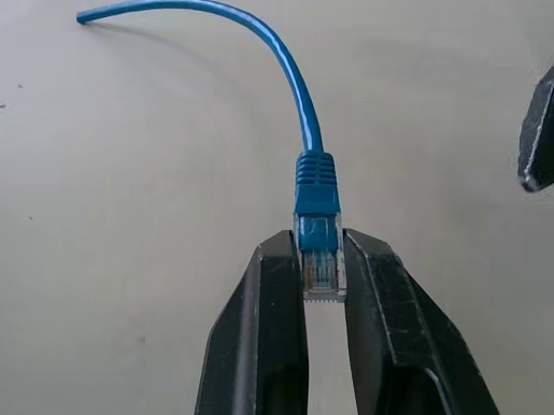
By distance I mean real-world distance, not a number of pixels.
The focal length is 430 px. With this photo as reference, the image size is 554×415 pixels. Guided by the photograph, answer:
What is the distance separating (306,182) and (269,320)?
4.6 centimetres

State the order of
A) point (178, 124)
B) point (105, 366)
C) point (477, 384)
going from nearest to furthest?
point (477, 384) < point (105, 366) < point (178, 124)

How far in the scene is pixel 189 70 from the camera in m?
0.199

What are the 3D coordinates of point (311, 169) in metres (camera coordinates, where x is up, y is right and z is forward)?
(0.009, 0.009, 0.106)

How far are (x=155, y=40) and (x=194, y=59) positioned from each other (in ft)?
0.094

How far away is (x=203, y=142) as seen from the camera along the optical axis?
167 mm

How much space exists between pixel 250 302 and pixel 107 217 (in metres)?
0.093

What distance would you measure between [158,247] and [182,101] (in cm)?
7.6

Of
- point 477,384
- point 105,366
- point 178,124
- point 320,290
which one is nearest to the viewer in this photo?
point 477,384

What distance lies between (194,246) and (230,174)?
3.3cm

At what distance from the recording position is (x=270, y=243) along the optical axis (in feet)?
0.292

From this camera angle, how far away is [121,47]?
0.699ft

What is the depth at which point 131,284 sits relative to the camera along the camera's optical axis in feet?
0.421

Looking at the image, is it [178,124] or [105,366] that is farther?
[178,124]

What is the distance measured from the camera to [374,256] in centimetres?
8.0

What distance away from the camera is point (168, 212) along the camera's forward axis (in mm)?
145

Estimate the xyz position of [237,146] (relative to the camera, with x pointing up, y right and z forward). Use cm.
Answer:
(2.3, -1.5, 16.5)

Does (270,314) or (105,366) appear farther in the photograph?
(105,366)

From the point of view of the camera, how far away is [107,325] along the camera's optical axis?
11.9 centimetres

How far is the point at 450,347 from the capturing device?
0.062m

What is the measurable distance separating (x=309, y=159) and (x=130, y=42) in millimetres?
153

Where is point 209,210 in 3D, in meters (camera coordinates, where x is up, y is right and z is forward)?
(-0.001, -0.023, 0.145)

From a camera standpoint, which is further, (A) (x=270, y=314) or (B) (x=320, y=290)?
(B) (x=320, y=290)
